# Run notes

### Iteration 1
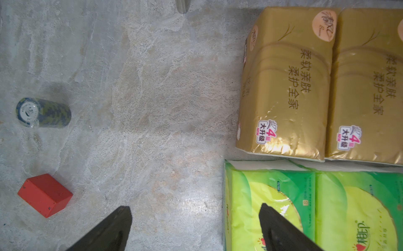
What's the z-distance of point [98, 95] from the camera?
That's 9.1 inches.

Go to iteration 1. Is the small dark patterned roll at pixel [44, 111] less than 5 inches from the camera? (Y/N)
N


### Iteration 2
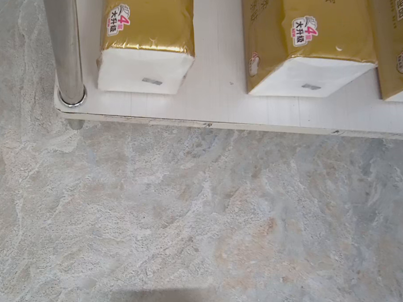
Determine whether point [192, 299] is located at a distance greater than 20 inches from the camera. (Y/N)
N

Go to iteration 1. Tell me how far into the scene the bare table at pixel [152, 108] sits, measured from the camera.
Its depth is about 8.9 inches.

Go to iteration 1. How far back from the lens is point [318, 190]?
6.2 inches or so.

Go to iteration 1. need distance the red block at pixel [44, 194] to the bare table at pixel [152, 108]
Estimated: 7.7 inches.

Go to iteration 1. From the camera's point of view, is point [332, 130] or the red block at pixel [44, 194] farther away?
The red block at pixel [44, 194] is the farther one.

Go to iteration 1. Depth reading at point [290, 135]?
6.0 inches, roughly.

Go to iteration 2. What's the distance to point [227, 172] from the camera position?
Close to 15.4 inches.

